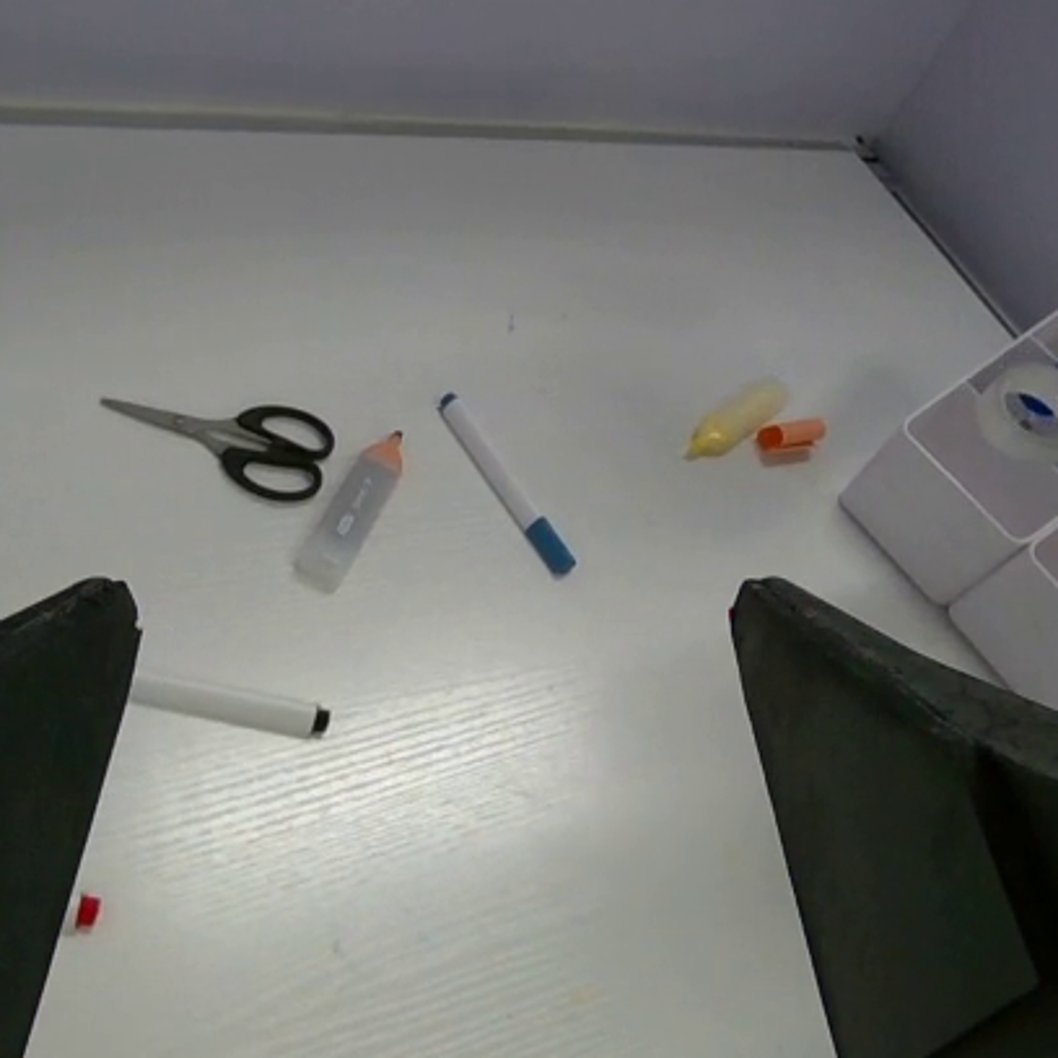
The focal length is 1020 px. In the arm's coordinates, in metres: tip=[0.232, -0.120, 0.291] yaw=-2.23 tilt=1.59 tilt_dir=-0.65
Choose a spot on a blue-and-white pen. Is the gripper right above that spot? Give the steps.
Blue-and-white pen: at (525, 512)
Where the gripper would land: (224, 1022)
Error right in the picture ≈ 0.119 m
Error up in the picture ≈ 0.251 m
Picture right, in the arm's axes = (cos(yaw), sin(yaw)) = (cos(-2.23), sin(-2.23)) = (-0.612, -0.790)
Picture up, in the arm's axes = (-sin(yaw), cos(yaw)) = (0.790, -0.612)
Move = error right · picture right + error up · picture up = 0.119 · (-0.612, -0.790) + 0.251 · (0.790, -0.612) = (0.125, -0.248) m
Target = tip + move = (0.232, -0.120) + (0.125, -0.248) = (0.357, -0.368) m
Length of the move = √(0.125² + (-0.248)²) = 0.278 m
Lined up (within 0.02 m)? 0.278 ≥ 0.02, so no
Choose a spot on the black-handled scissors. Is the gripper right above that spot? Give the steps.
Black-handled scissors: at (242, 444)
Where the gripper would land: (224, 1022)
Error right in the picture ≈ -0.032 m
Error up in the picture ≈ 0.261 m
Picture right, in the arm's axes = (cos(yaw), sin(yaw)) = (cos(-2.23), sin(-2.23)) = (-0.612, -0.790)
Picture up, in the arm's axes = (-sin(yaw), cos(yaw)) = (0.790, -0.612)
Move = error right · picture right + error up · picture up = -0.032 · (-0.612, -0.790) + 0.261 · (0.790, -0.612) = (0.226, -0.134) m
Target = tip + move = (0.232, -0.120) + (0.226, -0.134) = (0.458, -0.254) m
Length of the move = √(0.226² + (-0.134)²) = 0.263 m
Lined up (within 0.02 m)? 0.263 ≥ 0.02, so no
